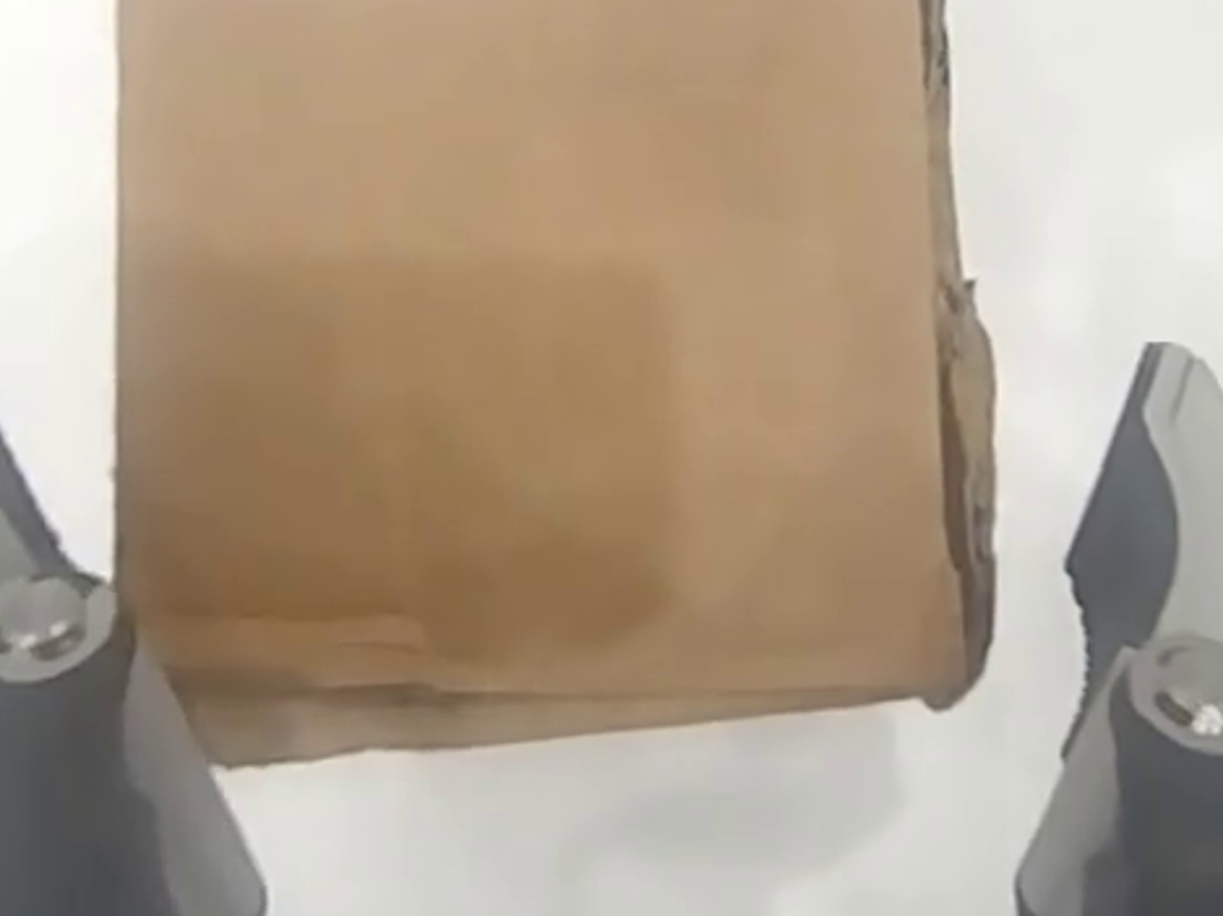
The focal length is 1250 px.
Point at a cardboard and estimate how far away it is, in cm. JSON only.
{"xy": [554, 356], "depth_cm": 11.1}
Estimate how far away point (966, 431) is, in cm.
11.3
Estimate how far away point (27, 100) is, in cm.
20.3
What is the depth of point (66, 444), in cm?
19.7
